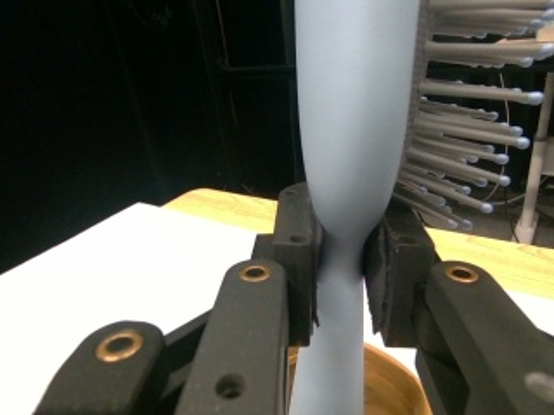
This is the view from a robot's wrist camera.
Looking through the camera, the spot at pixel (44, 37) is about 38in away.
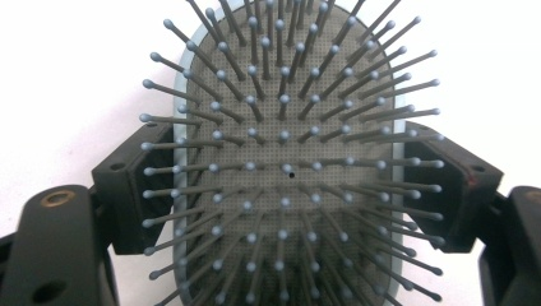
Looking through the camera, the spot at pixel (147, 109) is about 5in away.
